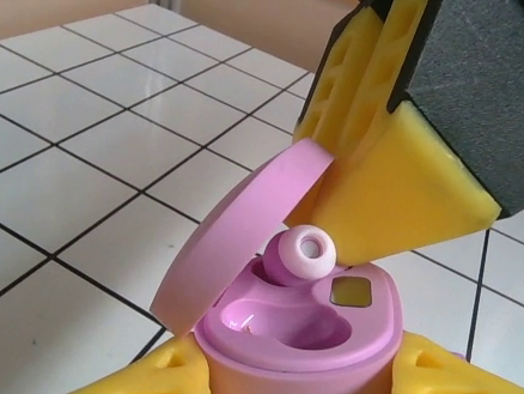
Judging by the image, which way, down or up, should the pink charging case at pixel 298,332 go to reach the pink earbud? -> up
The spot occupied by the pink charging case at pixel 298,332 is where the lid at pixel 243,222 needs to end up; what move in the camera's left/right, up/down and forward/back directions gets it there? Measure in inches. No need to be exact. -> 0 inches to the right, 1 inch down, 1 inch forward
